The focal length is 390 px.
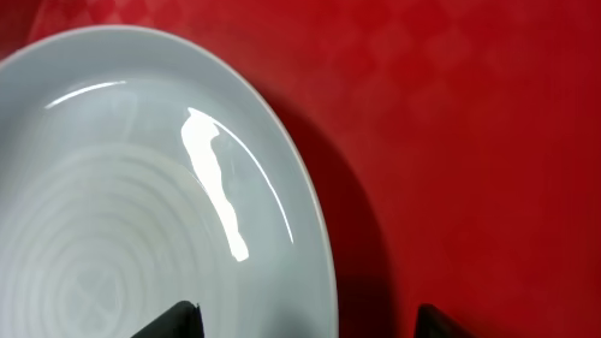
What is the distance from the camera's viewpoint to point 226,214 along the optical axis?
0.419 ft

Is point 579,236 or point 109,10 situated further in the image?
point 109,10

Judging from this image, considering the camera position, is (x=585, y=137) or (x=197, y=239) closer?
(x=585, y=137)

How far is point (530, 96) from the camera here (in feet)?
0.36

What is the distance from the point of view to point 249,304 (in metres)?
0.12

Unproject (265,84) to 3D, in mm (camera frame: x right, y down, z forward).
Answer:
(-12, -29, 137)

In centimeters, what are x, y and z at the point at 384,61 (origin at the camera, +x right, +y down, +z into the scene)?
(2.7, -3.4, 12.5)

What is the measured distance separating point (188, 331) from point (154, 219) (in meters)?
0.06

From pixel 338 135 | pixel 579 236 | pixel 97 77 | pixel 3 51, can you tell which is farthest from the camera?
pixel 3 51

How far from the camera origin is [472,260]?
0.10m

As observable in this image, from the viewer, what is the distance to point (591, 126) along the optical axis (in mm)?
102

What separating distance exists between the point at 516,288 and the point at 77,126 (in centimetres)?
16.4

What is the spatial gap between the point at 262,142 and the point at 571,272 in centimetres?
8.9

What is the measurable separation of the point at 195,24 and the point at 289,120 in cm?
5.8

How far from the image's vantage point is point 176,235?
133 mm

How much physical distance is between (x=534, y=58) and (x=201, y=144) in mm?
107

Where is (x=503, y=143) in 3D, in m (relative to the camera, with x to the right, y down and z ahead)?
(0.057, -0.007, 0.109)

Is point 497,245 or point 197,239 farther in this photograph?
point 197,239

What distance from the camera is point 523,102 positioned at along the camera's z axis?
109 millimetres

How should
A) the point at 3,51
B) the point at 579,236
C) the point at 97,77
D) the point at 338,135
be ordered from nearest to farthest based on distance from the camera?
1. the point at 579,236
2. the point at 338,135
3. the point at 97,77
4. the point at 3,51

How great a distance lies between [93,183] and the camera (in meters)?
0.15

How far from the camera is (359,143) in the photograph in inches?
4.79
